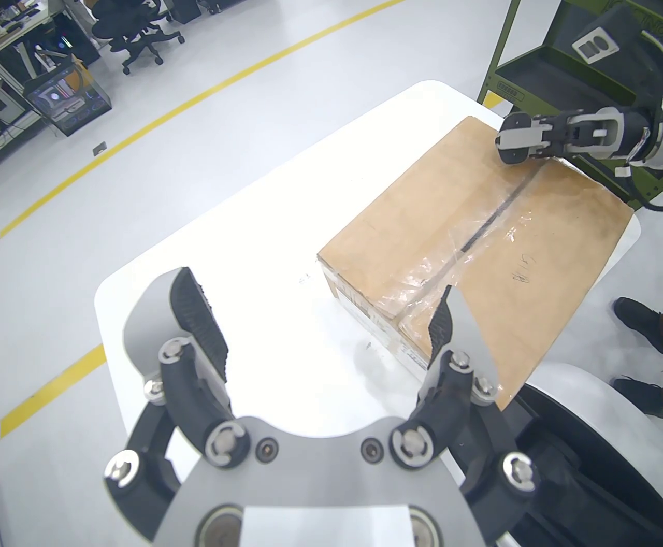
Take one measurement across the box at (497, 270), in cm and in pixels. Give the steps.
Actual size: about 24.1 cm
Edge pixels: (385, 190), (568, 320)
Size in pixels = sqrt((568 - 385)^2 + (320 - 190)^2) = 224 px
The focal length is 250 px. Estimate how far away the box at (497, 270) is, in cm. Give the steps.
Distance = focal length * actual size / size in pixels = 250 * 24.1 / 224 = 26.9 cm
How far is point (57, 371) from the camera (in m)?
1.137
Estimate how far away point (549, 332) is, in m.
0.228
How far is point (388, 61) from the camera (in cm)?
174.1
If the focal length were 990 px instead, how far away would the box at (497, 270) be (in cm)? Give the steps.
Distance = focal length * actual size / size in pixels = 990 * 24.1 / 224 = 106.5 cm
